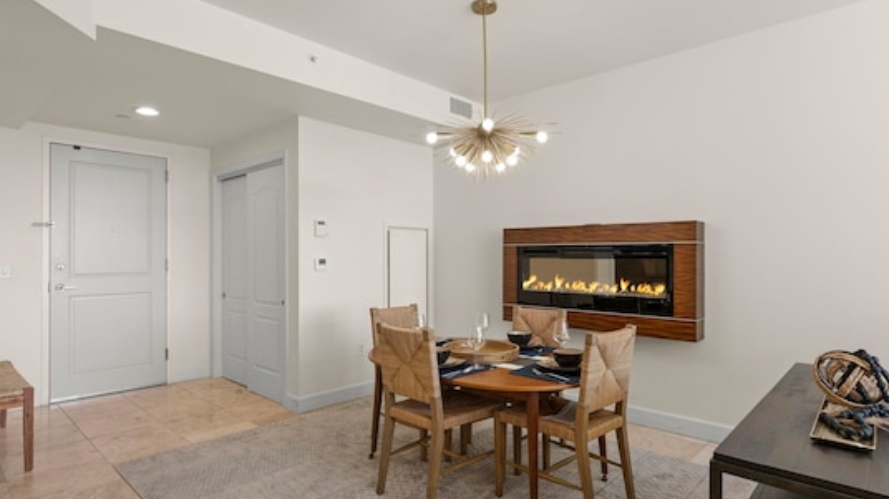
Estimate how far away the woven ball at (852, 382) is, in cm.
171.8
